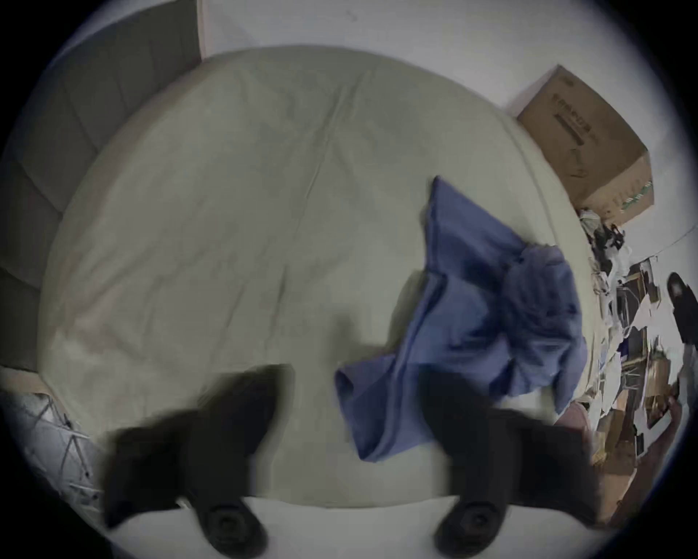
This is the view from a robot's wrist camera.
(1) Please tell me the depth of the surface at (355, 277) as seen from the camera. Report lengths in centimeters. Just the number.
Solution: 17.5
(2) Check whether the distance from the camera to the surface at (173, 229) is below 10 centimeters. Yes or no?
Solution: no
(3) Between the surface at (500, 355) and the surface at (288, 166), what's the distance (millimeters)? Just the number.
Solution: 293
